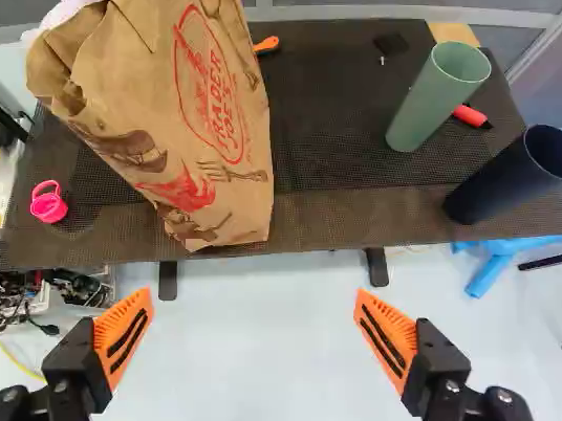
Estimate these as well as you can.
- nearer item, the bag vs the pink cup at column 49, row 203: the bag
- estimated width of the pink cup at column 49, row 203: 0.06 m
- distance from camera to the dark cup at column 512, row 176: 0.34 m
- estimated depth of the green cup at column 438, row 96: 0.38 m
